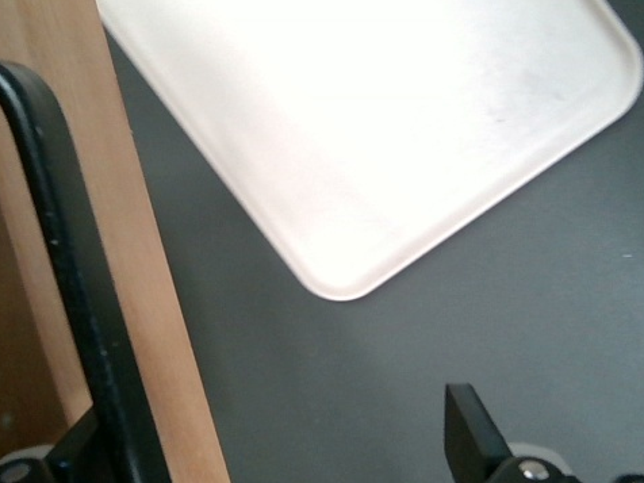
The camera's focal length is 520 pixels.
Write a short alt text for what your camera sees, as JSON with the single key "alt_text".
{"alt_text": "A white tray with rounded corners on a dark grey surface, beside a wooden edge with a black bar along it."}
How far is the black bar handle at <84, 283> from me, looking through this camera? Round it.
11cm
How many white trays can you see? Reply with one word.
One
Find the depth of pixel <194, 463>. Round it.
19cm
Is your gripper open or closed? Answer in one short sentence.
My gripper looks open, with a wide gap between the black parts at the bottom of the view.
